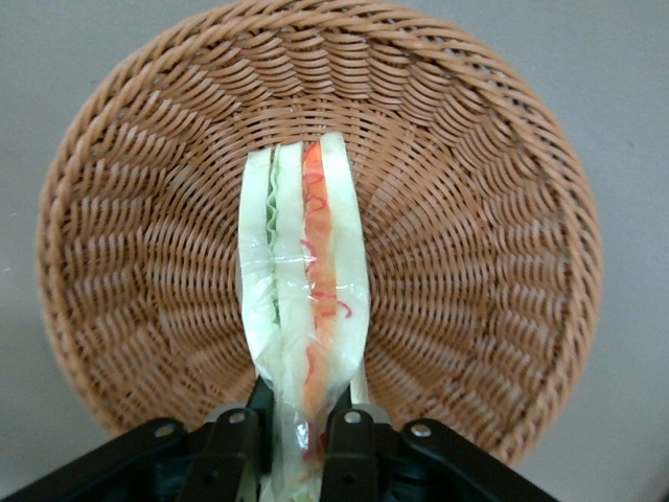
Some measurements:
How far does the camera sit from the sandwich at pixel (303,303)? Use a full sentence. The sandwich at pixel (303,303) has a depth from the camera of 0.149 metres.
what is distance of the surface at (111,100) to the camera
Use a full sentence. From where the picture was taken, the surface at (111,100) is about 0.189 metres away.
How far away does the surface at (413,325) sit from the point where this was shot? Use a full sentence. The range from the camera to the surface at (413,325) is 0.255 metres.
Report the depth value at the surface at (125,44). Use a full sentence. The surface at (125,44) is at a depth of 0.236 metres.
